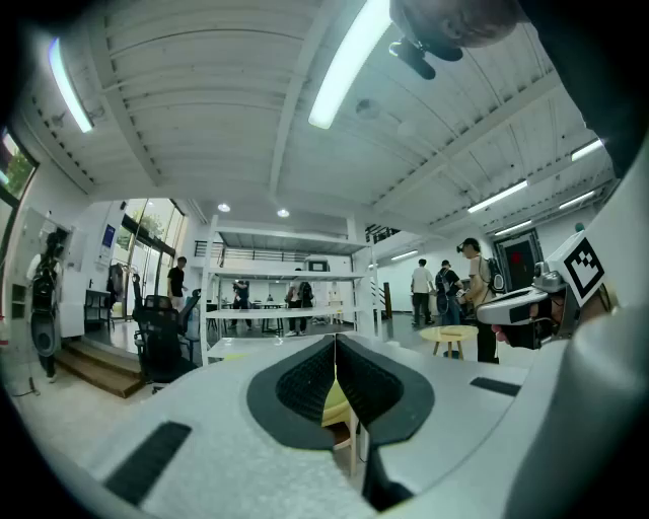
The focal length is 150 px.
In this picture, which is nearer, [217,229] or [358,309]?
[217,229]

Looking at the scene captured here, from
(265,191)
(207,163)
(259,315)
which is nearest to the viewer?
(259,315)

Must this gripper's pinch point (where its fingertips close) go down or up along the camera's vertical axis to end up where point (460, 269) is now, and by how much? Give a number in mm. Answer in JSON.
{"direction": "down", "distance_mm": 235}

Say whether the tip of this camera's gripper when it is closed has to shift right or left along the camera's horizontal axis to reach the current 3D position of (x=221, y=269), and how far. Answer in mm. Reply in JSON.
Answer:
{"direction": "left", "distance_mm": 1020}

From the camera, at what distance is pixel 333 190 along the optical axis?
2.400 metres

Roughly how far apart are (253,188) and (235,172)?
0.351 m

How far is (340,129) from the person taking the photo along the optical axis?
136.0 centimetres

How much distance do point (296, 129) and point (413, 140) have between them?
1.351m

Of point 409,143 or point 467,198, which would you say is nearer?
point 409,143

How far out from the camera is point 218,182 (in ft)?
6.224

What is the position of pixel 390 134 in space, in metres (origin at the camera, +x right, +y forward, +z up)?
(0.688, 1.387, 1.422)

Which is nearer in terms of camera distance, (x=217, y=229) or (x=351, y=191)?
(x=217, y=229)

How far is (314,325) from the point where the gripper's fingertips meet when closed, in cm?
440.1

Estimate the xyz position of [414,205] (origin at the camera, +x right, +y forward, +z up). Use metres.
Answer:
(1.696, 2.784, 1.098)

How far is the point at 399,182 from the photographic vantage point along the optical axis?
86.91 inches

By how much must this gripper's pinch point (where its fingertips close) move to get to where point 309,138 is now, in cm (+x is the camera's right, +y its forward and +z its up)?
(-23.6, 134.8, 142.0)

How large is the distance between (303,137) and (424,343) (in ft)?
12.681

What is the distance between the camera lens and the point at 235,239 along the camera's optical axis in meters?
1.641

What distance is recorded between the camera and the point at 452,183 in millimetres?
2053

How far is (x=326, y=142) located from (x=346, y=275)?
5.181ft

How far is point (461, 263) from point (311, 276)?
464.3cm

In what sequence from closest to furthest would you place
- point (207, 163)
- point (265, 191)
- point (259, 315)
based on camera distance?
point (259, 315), point (207, 163), point (265, 191)

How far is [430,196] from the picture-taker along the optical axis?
2456 millimetres

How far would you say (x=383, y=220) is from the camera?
294.1 centimetres

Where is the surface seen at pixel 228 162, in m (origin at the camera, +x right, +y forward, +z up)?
(-1.341, 1.616, 1.285)

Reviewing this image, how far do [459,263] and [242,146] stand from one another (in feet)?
18.554

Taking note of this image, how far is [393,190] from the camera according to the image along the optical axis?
2324mm
